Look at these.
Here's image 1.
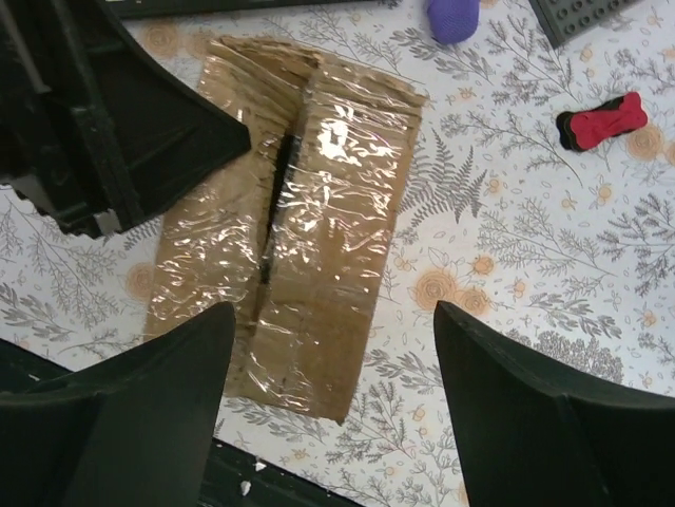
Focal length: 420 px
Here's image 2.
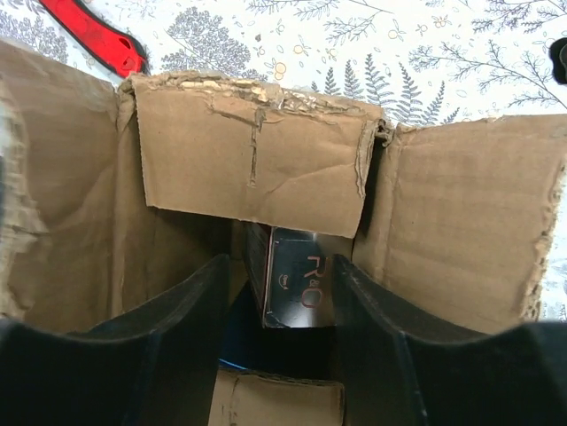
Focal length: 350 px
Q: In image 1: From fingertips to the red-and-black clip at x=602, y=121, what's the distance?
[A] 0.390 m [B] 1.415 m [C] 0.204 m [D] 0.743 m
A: [A] 0.390 m
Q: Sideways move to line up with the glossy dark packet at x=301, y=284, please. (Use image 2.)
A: 0.009 m to the right
